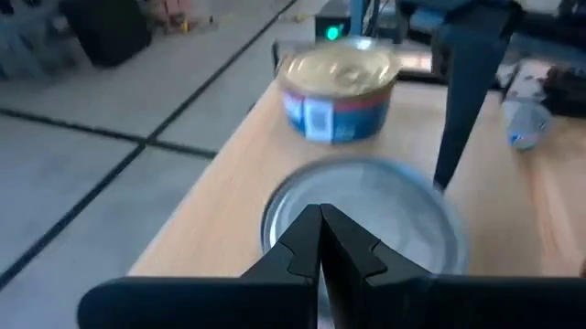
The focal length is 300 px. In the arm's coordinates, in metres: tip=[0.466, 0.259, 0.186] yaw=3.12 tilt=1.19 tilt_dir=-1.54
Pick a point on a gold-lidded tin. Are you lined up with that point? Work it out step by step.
Gold-lidded tin: pixel (339, 78)
Where the gripper would land if it went straight down: (328, 282)
Error right in the picture ≈ 0.018 m
Error up in the picture ≈ 0.122 m
Picture right, in the arm's axes = (cos(yaw), sin(yaw)) = (cos(3.12), sin(3.12)) = (-1.000, 0.022)
Picture up, in the arm's axes = (-sin(yaw), cos(yaw)) = (-0.022, -1.000)
Move = error right × picture right + error up × picture up = 0.018 × (-1.000, 0.022) + 0.122 × (-0.022, -1.000) = (-0.021, -0.122) m
Goal = tip + move = (0.466, 0.259) + (-0.021, -0.122) = (0.445, 0.137) m
Length of the move = √((-0.021)² + (-0.122)²) = 0.124 m
Lined up (within 0.02 m)? 0.124 ≥ 0.02, so no
